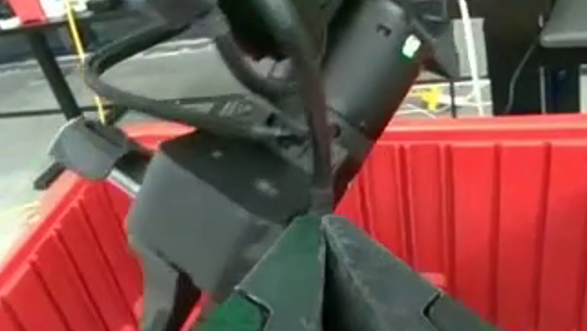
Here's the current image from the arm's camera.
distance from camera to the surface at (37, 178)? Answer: 2979 millimetres
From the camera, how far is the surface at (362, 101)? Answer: 243 millimetres
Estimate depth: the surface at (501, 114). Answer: 952 millimetres
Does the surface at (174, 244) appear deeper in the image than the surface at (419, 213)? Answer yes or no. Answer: no
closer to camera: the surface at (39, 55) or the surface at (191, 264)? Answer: the surface at (191, 264)
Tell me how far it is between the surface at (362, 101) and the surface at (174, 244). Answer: 95 millimetres
